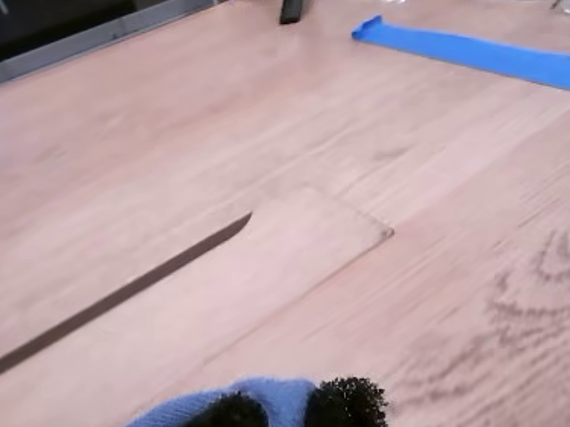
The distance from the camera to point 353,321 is 26 cm.
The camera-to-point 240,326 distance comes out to 27 cm.
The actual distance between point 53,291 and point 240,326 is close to 13 cm.
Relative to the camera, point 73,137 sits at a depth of 51 cm.
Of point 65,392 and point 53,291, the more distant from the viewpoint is point 53,291.
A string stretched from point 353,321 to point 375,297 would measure 2 cm.
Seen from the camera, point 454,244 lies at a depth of 29 cm.
